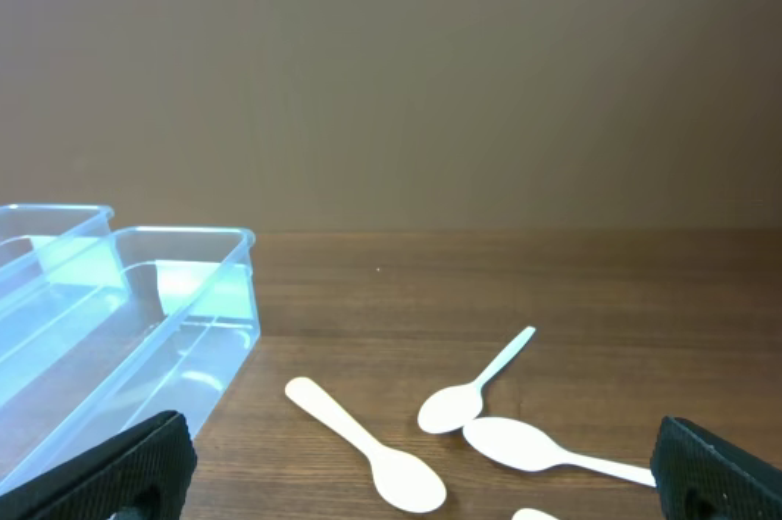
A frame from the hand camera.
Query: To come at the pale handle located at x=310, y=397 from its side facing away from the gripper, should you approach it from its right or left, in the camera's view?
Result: left
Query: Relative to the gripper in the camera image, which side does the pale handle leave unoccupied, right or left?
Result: right
